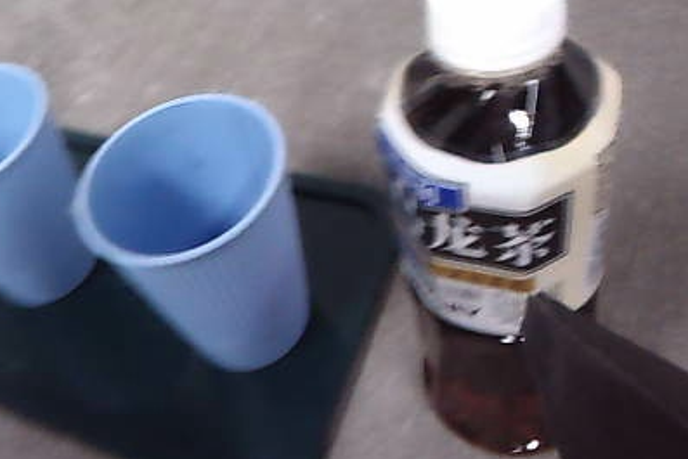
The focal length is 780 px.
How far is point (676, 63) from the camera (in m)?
0.411
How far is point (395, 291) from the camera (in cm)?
36.3
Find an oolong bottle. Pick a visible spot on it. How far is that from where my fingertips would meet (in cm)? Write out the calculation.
Where the fingertips would meet: pixel (242, 321), depth: about 12.3 cm
Oolong bottle: pixel (503, 189), depth: about 19.7 cm
Forward = object depth - fingertip depth = 19.7 - 12.3 = 7.4 cm
Right of the fingertips: about 6.6 cm
Down from the fingertips: about -1.6 cm
Distance = sqrt(forward^2 + right^2 + down^2) = sqrt(7.4^2 + 6.6^2 + (-1.6)^2) = 10.0 cm
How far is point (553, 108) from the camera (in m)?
0.193
